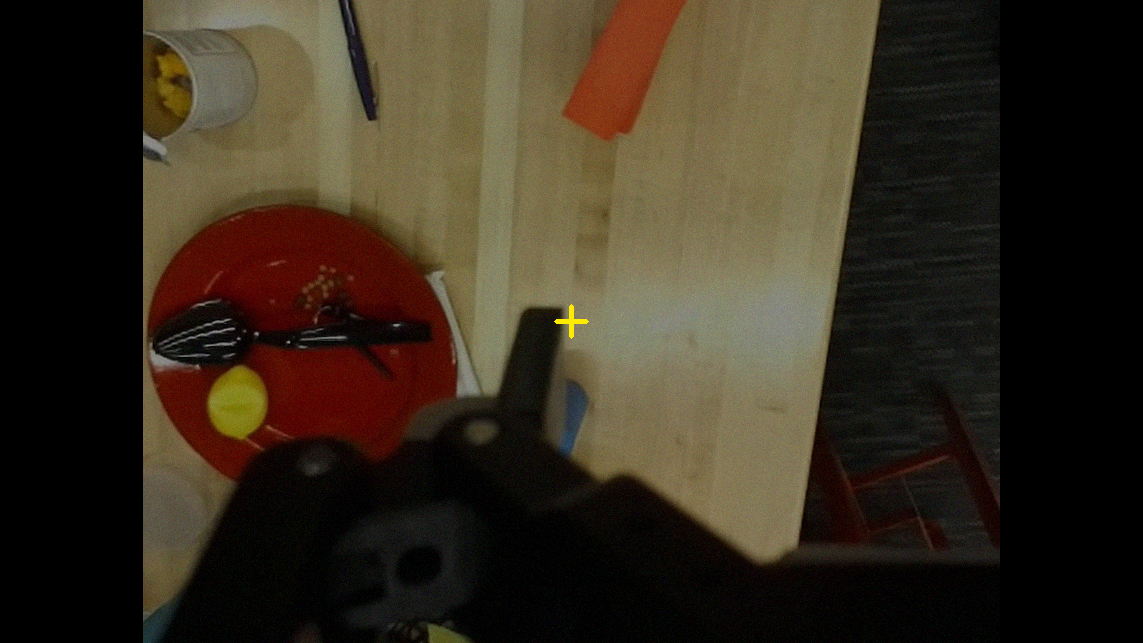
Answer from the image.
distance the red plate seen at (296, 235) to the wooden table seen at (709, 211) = 12.9 inches
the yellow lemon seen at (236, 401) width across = 2.1 inches
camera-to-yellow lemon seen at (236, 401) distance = 28.3 inches
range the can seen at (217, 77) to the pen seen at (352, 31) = 4.0 inches
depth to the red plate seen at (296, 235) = 28.0 inches
